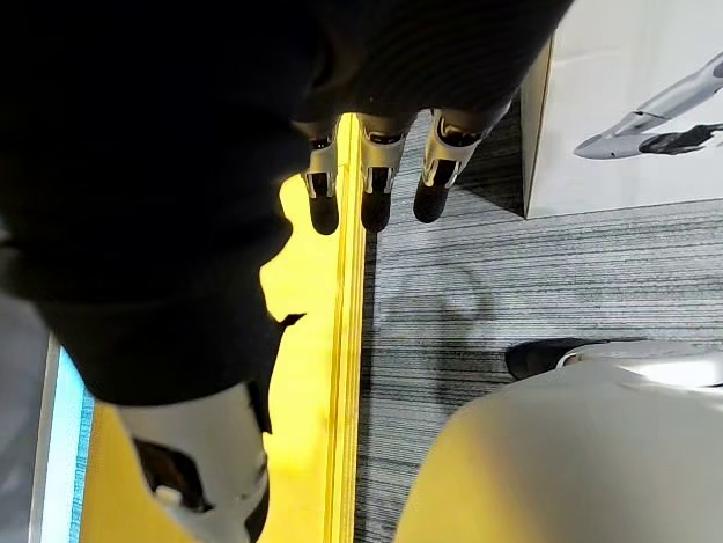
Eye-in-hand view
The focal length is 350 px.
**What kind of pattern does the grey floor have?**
It has thin, dark, uneven streaks running across it.

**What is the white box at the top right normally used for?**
Holding or packing things

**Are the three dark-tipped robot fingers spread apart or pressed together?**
Spread apart

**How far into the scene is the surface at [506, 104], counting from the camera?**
7.7 centimeters

